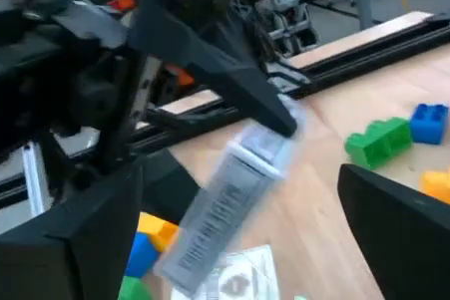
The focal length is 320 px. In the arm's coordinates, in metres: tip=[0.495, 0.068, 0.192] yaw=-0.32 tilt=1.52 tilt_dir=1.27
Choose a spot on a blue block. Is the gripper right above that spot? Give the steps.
Blue block: pixel (428, 119)
Going straight down, the gripper lands at: (243, 176)
Gap right in the image ≈ 0.181 m
Gap up in the image ≈ 0.230 m
Image right, in the arm's axes = (cos(yaw), sin(yaw)) = (cos(-0.32), sin(-0.32)) = (0.949, -0.315)
Image up, in the arm's axes = (-sin(yaw), cos(yaw)) = (0.315, 0.949)
Move = gap right × image right + gap up × image up = 0.181 × (0.949, -0.315) + 0.230 × (0.315, 0.949) = (0.244, 0.161) m
New position = tip + move = (0.495, 0.068) + (0.244, 0.161) = (0.739, 0.229) m
Distance to move = √(0.244² + 0.161²) = 0.292 m
Lined up (within 0.02 m)? 0.292 ≥ 0.02, so no
